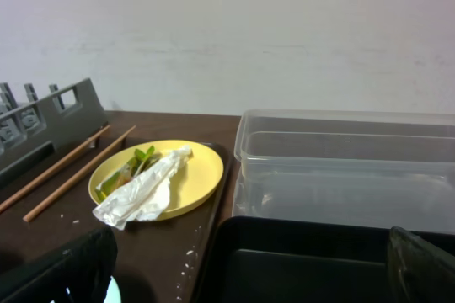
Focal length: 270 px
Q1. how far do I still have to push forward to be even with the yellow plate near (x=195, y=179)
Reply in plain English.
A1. The approach depth from the fingertips to the yellow plate near (x=195, y=179) is about 271 millimetres.

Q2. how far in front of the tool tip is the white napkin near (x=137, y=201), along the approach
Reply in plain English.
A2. The axial distance from the jaws to the white napkin near (x=137, y=201) is 195 millimetres.

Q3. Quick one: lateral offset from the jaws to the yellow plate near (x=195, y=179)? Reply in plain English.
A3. The lateral move that lines the hand up with the yellow plate near (x=195, y=179) is 76 millimetres to the left.

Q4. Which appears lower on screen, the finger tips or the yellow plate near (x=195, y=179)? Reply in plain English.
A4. In the frame, the finger tips appear lower than the yellow plate near (x=195, y=179).

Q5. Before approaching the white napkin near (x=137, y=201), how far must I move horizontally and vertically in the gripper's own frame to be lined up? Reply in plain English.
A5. To line the gripper up with the white napkin near (x=137, y=201) in its own frame, it should move 130 millimetres to the left and 117 millimetres down.

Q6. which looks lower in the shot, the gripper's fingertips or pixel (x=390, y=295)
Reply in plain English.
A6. In the shot, pixel (x=390, y=295) appears lower than the gripper's fingertips.

